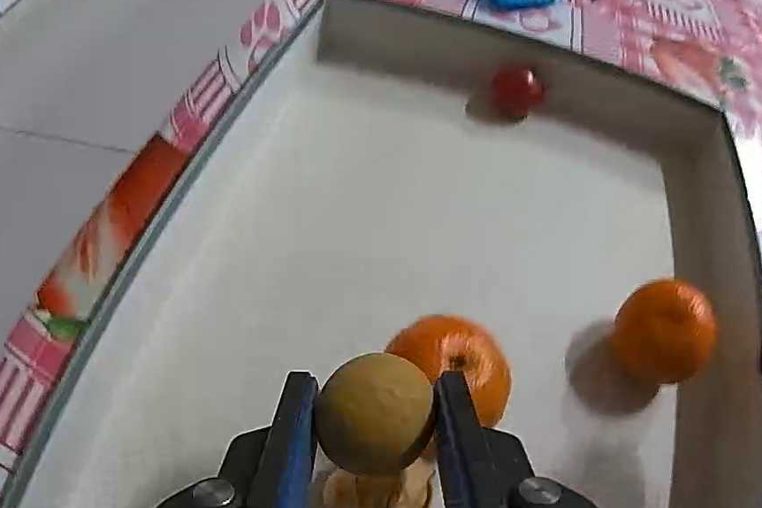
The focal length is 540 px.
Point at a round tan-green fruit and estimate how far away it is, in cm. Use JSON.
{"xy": [374, 405], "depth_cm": 10.5}
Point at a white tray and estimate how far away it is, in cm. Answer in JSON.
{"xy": [359, 202], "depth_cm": 21.2}
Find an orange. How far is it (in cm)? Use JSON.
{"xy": [663, 329], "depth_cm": 15.6}
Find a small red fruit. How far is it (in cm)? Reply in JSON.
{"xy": [516, 89], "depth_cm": 23.7}
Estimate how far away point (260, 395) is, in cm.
16.6
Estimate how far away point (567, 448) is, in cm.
16.0
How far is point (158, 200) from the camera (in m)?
0.17
